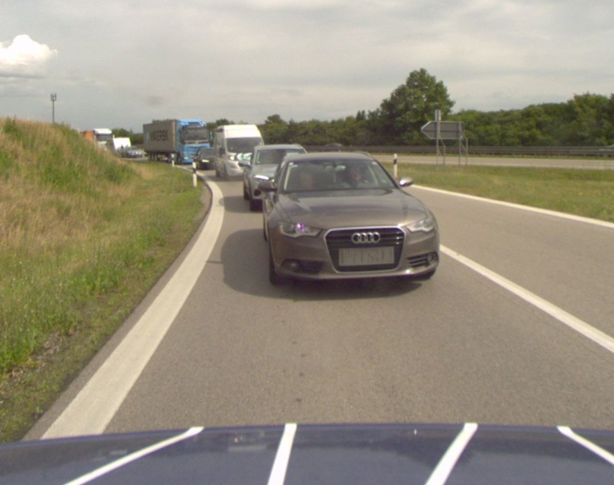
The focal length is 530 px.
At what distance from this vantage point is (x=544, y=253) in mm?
8154

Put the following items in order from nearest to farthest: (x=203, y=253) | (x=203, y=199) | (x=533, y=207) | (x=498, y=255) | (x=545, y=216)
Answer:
(x=498, y=255) → (x=203, y=253) → (x=545, y=216) → (x=533, y=207) → (x=203, y=199)

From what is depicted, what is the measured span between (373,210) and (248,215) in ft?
25.7

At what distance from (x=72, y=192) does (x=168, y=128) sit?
34601 mm

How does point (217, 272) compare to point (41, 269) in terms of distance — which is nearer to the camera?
point (217, 272)

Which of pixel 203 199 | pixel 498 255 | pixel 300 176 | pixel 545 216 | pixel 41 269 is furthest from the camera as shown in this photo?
pixel 203 199

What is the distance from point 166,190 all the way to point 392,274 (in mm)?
17359

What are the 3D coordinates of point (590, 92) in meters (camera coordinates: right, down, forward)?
(32.54, -17.44, 60.31)

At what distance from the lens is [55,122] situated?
2913cm

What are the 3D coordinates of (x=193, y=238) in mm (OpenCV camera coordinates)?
(-2187, -111, 10277)

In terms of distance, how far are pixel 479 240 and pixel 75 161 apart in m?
18.1

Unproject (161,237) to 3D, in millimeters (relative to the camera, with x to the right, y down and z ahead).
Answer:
(-2730, -124, 9923)

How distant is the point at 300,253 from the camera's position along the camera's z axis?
5.37 metres

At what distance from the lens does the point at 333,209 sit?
6.14 meters

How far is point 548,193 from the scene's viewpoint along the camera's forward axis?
18.8m

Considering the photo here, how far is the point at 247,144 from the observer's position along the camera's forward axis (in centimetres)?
2658

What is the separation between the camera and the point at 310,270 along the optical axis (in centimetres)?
521

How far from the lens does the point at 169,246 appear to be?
959 centimetres

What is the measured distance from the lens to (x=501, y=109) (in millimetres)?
69420

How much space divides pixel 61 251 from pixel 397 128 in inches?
2808

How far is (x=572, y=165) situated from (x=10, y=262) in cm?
3153

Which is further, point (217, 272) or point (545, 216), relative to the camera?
point (545, 216)

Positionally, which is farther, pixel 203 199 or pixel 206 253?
pixel 203 199
